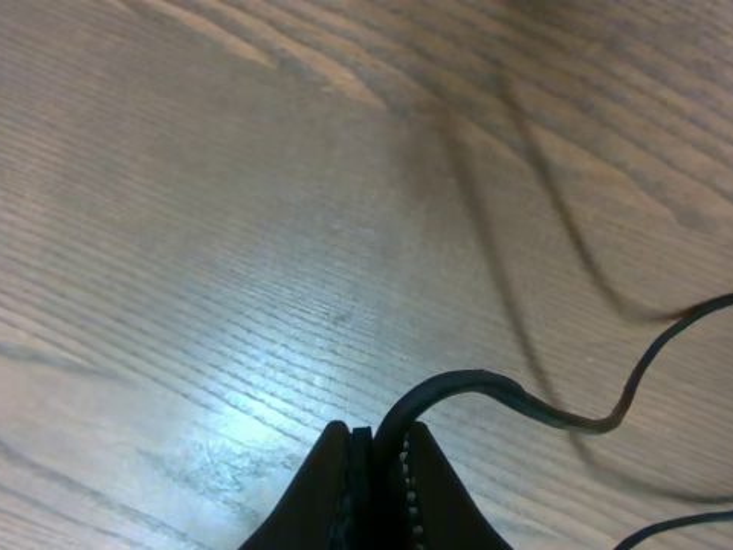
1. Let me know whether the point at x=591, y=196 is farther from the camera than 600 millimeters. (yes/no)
No.
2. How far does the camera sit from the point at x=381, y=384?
Roughly 264 millimeters.
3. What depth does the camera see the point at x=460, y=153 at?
Roughly 252 millimeters.
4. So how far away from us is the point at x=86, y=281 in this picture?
Roughly 264 millimeters.
